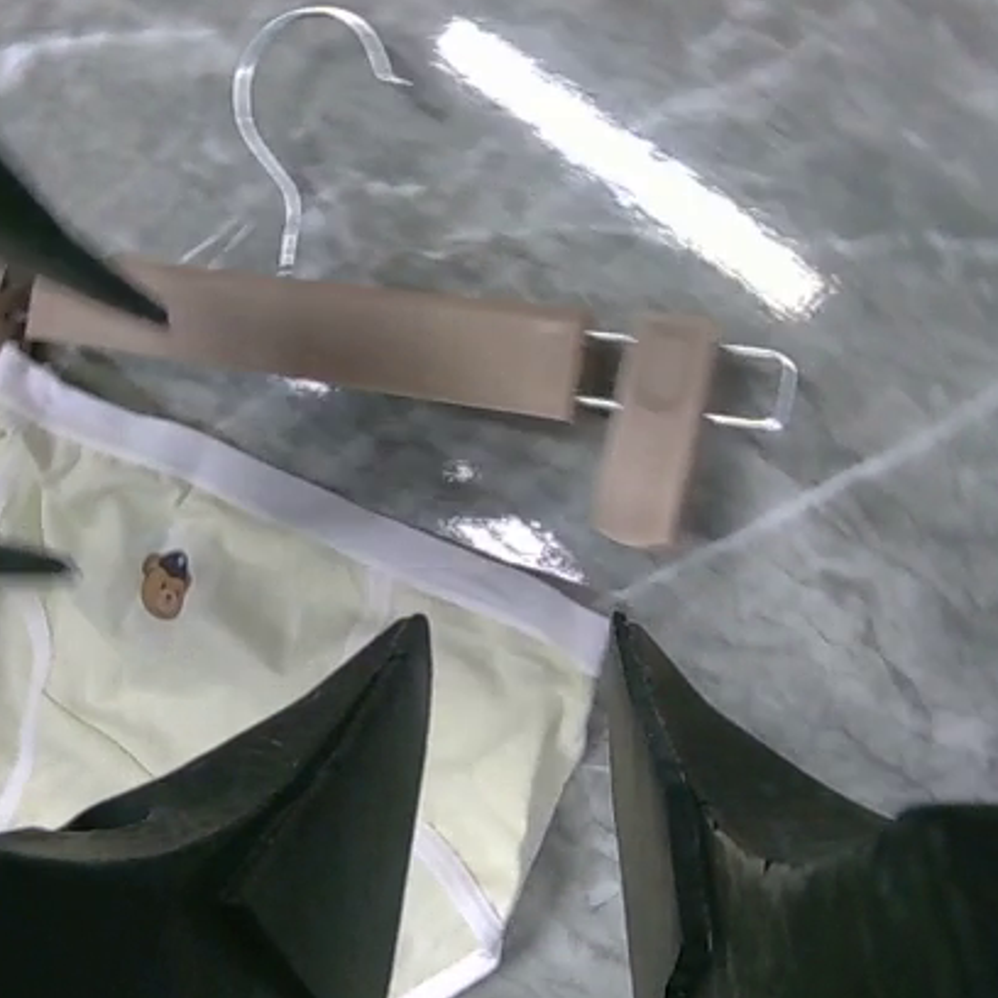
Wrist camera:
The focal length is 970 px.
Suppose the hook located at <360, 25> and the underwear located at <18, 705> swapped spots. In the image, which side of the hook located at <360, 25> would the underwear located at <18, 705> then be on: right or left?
right
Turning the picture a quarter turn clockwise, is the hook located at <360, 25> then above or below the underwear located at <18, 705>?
below
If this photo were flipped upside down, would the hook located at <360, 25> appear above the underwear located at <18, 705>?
no
